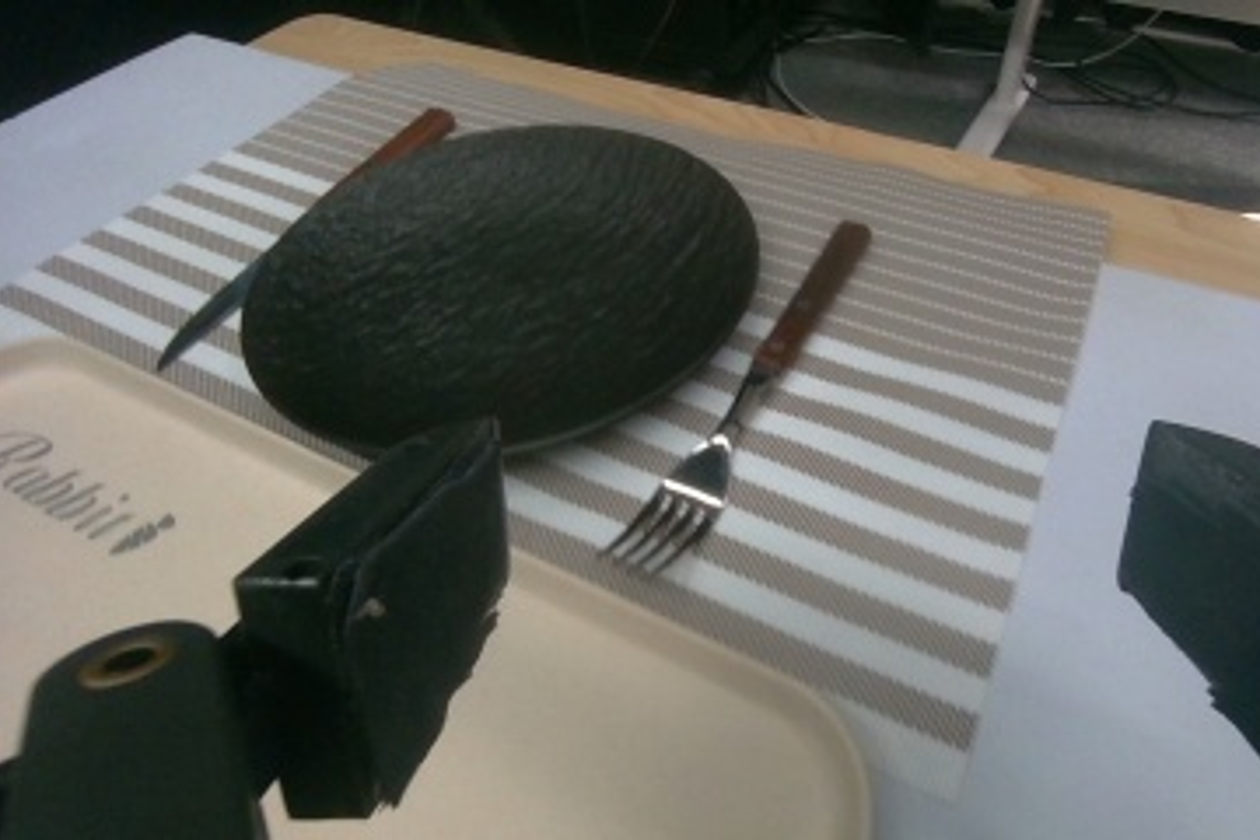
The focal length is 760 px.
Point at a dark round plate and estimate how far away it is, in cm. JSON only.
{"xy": [509, 285], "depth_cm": 32.6}
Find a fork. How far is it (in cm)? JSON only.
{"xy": [673, 519], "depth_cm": 25.8}
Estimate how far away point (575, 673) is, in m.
0.22
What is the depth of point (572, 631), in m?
0.23
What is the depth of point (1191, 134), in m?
1.55
